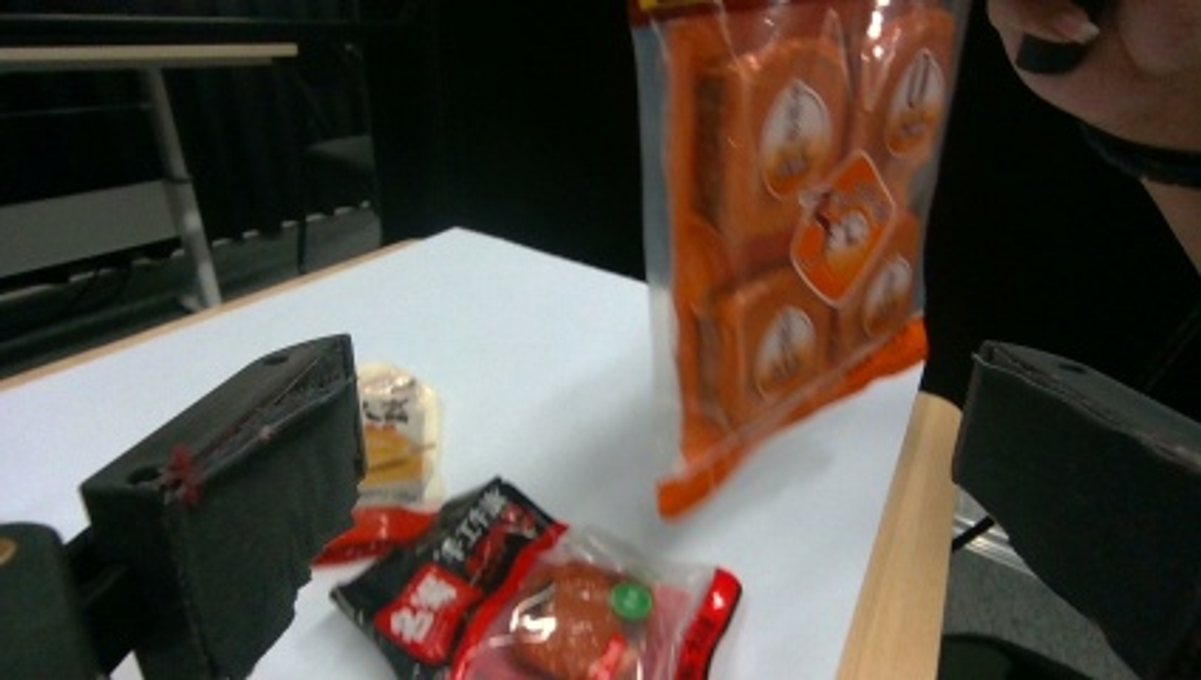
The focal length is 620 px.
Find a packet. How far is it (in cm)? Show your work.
Position in the image: (519, 599)
Endpoints: (355, 579), (735, 579)
Span in pixels = 735 - 355 = 380 px
Physical span ≈ 16.9 cm
Depth = focal length * physical span / span in pixels = 620 * 16.9 / 380 = 27.6 cm
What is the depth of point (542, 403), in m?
0.419
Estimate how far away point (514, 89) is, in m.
1.360
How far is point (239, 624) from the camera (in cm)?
6.3
